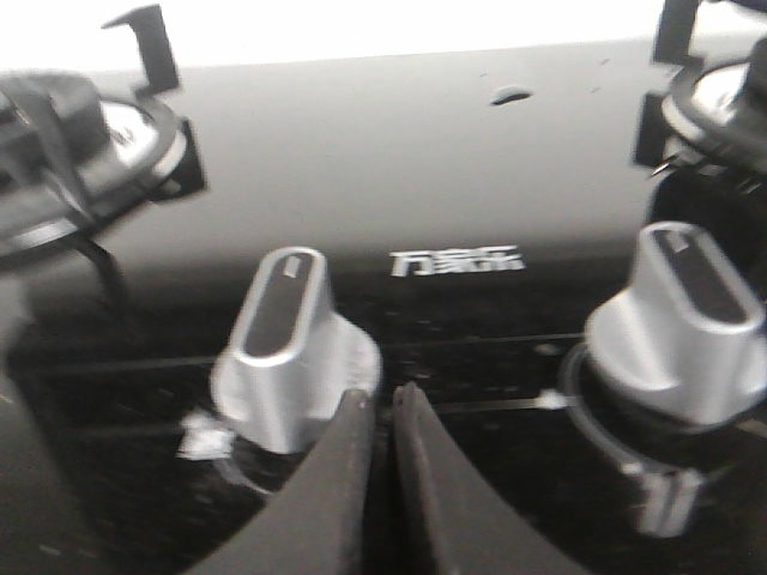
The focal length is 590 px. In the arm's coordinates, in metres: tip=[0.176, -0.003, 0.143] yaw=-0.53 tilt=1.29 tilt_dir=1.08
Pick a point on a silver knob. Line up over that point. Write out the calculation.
Silver knob: at (288, 347)
Spot straight below the gripper: (396, 525)
Error right in the image: about -0.020 m
Error up in the image: about 0.018 m
Image right, in the arm's axes = (cos(yaw), sin(yaw)) = (cos(-0.53), sin(-0.53)) = (0.863, -0.506)
Image up, in the arm's axes = (-sin(yaw), cos(yaw)) = (0.506, 0.863)
Move = error right * image right + error up * image up = -0.020 * (0.863, -0.506) + 0.018 * (0.506, 0.863) = (-0.008, 0.026) m
Goal = tip + move = (0.176, -0.003) + (-0.008, 0.026) = (0.168, 0.023) m
Length of the move = sqrt((-0.008)^2 + 0.026^2) = 0.027 m
Lined up before the move (within 0.02 m)? 0.027 >= 0.02, so no
